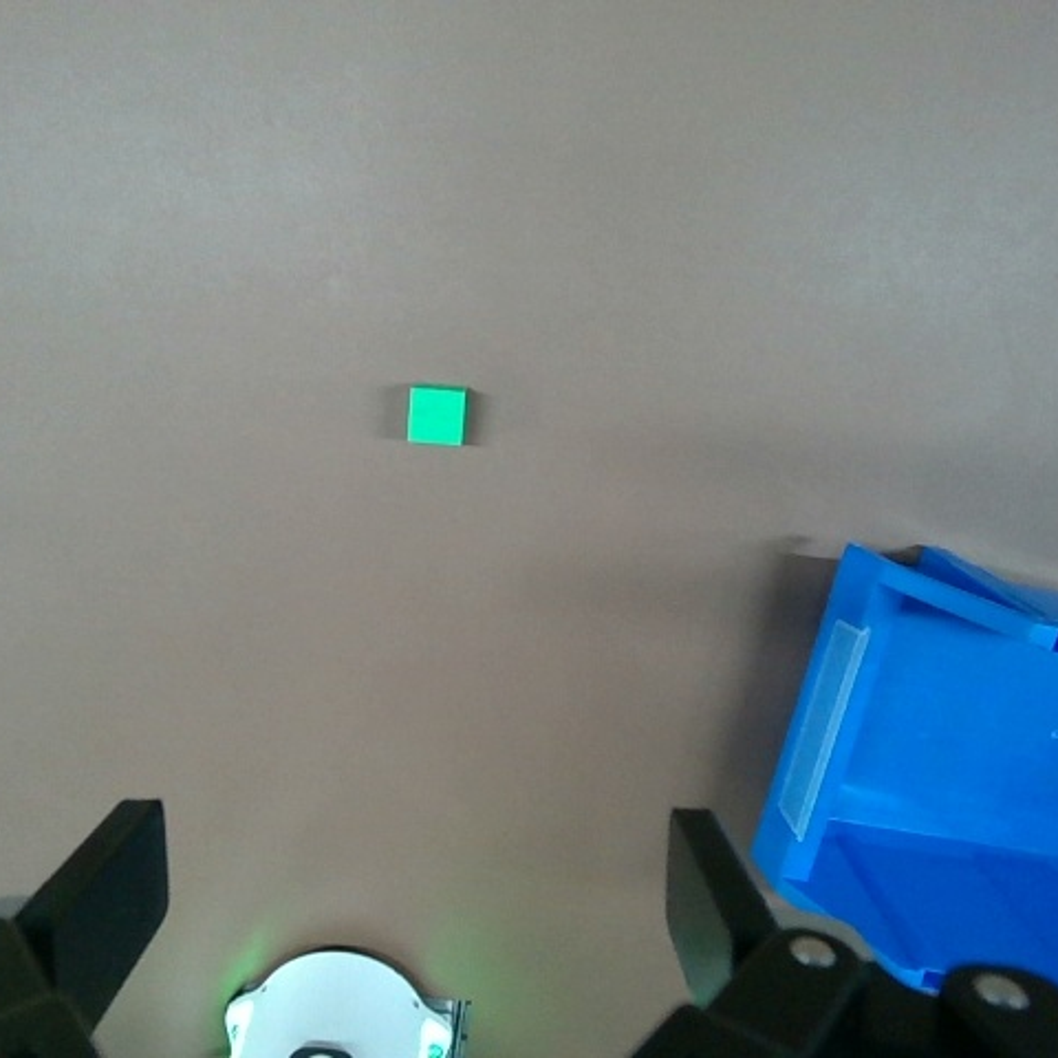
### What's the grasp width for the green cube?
It's about 37 mm across.

